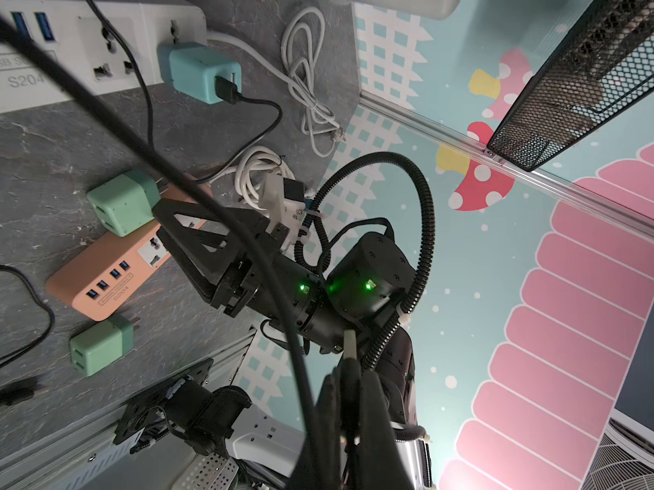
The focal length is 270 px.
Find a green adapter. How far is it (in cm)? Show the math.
Pixel: (101, 344)
Edges: (92, 326), (113, 361)
Apparent span = sqrt((113 - 92)^2 + (361 - 326)^2) = 41 px
Real span: about 4.2 cm
Depth = focal length * real span / apparent span = 270 * 4.2 / 41 = 27.7 cm
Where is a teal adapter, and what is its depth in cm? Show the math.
Pixel: (191, 63)
Edges: (188, 94), (208, 47)
Apparent span = sqrt((208 - 188)^2 + (94 - 47)^2) = 51 px
Real span: about 4.0 cm
Depth = focal length * real span / apparent span = 270 * 4.0 / 51 = 21.2 cm
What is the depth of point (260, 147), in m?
0.419
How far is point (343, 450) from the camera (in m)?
0.074
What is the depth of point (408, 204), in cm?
81.3
